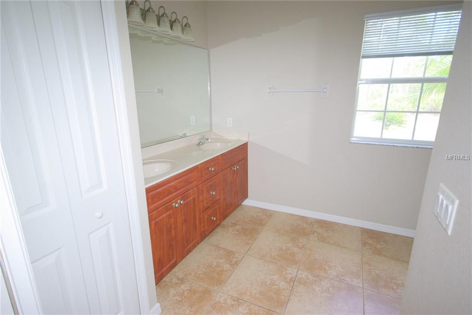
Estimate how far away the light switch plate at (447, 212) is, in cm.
78.5
